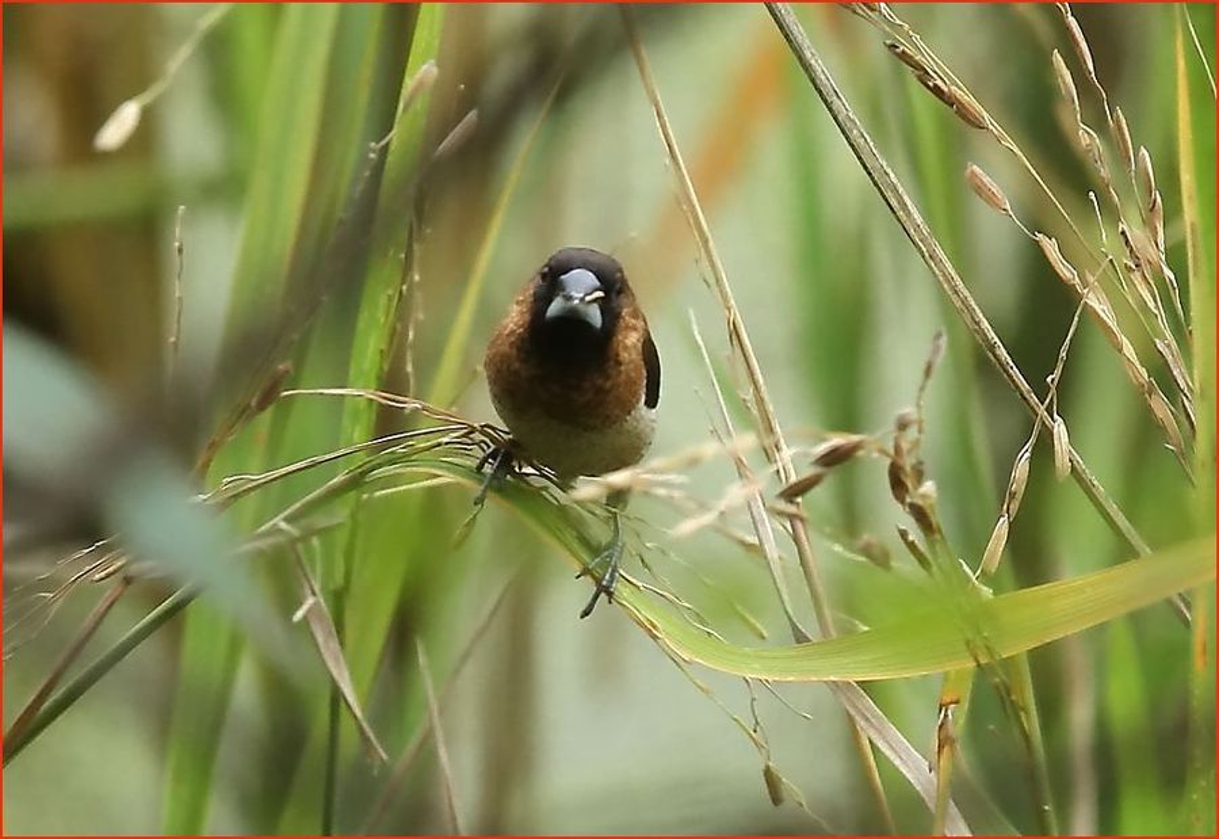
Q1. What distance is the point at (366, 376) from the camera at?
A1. Depth: 50.6 centimetres.

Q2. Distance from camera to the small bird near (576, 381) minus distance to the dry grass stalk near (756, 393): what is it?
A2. Roughly 14.9 centimetres.

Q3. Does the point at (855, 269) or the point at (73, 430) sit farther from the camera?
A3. Probably the point at (855, 269).

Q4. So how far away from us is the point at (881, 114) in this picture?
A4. It's 60.8 centimetres away.

